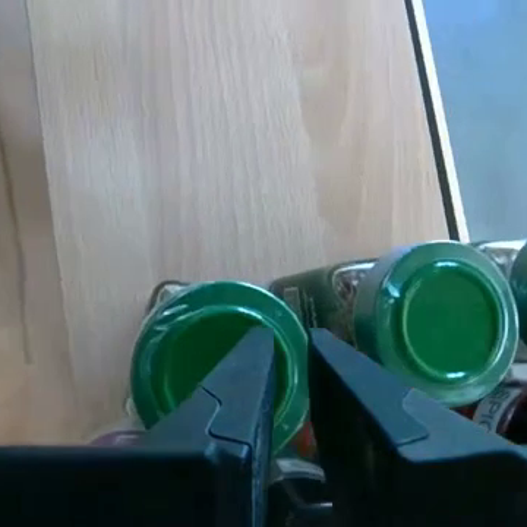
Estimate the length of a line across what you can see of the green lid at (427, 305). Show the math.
Real size ≈ 4.5 cm
Edge pixels: (373, 270), (512, 362)
Size in pixels = √((512 - 373)² + (362 - 270)²) = 167 px
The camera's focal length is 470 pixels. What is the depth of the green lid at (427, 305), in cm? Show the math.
Depth = focal length × real size / size in pixels = 470 × 4.5 / 167 = 12.7 cm
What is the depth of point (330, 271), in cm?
15.5
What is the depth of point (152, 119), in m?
0.221
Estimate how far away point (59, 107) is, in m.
0.212
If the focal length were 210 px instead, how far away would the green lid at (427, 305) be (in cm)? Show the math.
Depth = focal length × real size / size in pixels = 210 × 4.5 / 167 = 5.7 cm
